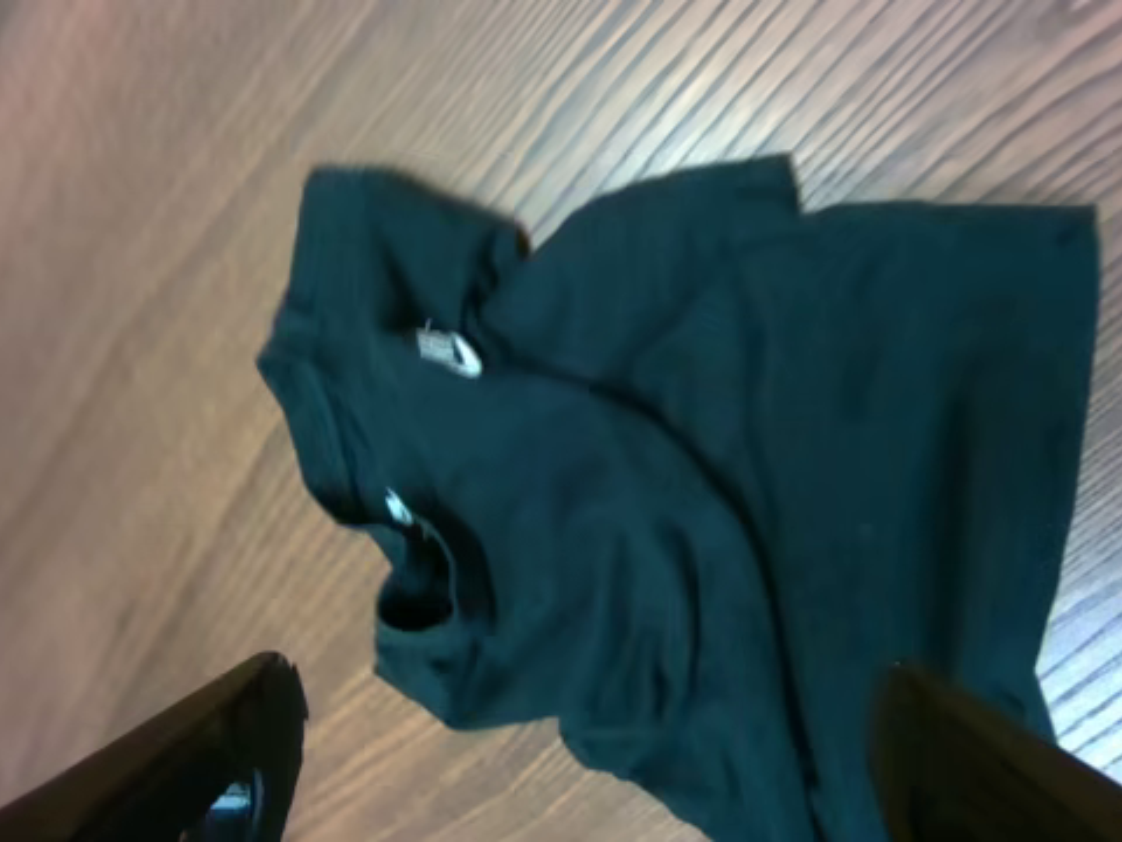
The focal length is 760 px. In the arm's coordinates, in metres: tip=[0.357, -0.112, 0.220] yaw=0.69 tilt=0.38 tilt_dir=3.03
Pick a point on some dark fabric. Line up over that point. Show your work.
Dark fabric: pixel (737, 482)
Going straight down, the gripper lands at: (735, 419)
Gap right in the image ≈ 0.002 m
Gap up in the image ≈ -0.026 m
Image right, in the arm's axes = (cos(yaw), sin(yaw)) = (cos(0.69), sin(0.69)) = (0.771, 0.637)
Image up, in the arm's axes = (-sin(yaw), cos(yaw)) = (-0.637, 0.771)
Move = gap right · image right + gap up · image up = 0.002 · (0.771, 0.637) + (-0.026) · (-0.637, 0.771) = (0.018, -0.019) m
Goal = tip + move = (0.357, -0.112) + (0.018, -0.019) = (0.375, -0.131) m
Length of the move = √(0.018² + (-0.019)²) = 0.026 m
Lined up before moving (within 0.02 m)? 0.026 ≥ 0.02, so no
